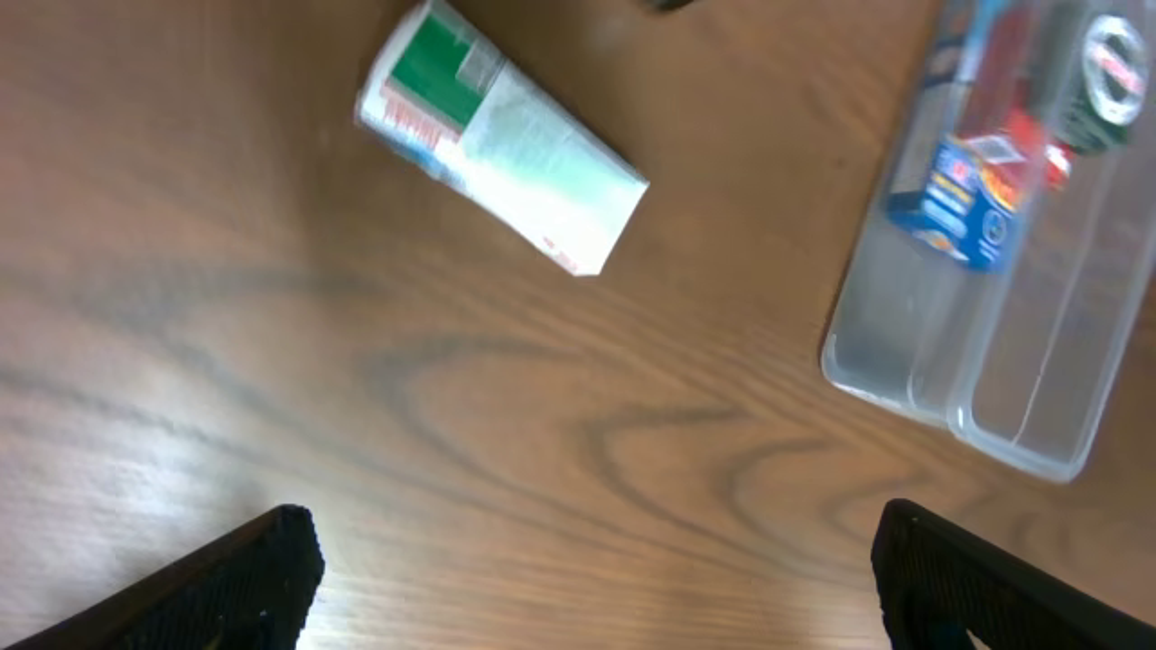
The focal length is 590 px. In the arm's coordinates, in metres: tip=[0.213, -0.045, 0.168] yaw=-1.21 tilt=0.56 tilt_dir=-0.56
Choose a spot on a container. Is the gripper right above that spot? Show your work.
Container: at (1005, 165)
Spot straight below the gripper: (392, 352)
Error right in the image ≈ 0.348 m
Error up in the image ≈ 0.100 m
Image right, in the arm's axes = (cos(yaw), sin(yaw)) = (cos(-1.21), sin(-1.21)) = (0.353, -0.936)
Image up, in the arm's axes = (-sin(yaw), cos(yaw)) = (0.936, 0.353)
Move = error right × image right + error up × image up = 0.348 × (0.353, -0.936) + 0.100 × (0.936, 0.353) = (0.216, -0.290) m
New position = tip + move = (0.213, -0.045) + (0.216, -0.290) = (0.429, -0.335) m
Distance to move = √(0.216² + (-0.290)²) = 0.362 m
Lined up (within 0.02 m)? 0.362 ≥ 0.02, so no
